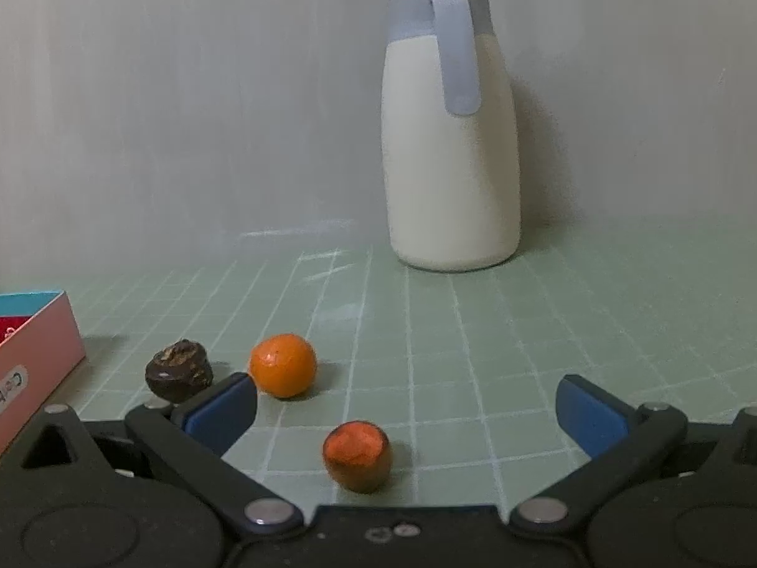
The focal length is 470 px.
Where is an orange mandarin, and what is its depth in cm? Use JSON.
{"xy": [282, 366], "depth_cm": 24.3}
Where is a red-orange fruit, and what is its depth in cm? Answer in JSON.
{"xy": [357, 448], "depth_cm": 18.0}
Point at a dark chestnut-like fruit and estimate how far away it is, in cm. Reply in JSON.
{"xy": [178, 361], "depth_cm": 25.3}
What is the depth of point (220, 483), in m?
0.062
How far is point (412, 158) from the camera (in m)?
0.383
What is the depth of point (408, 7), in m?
0.346
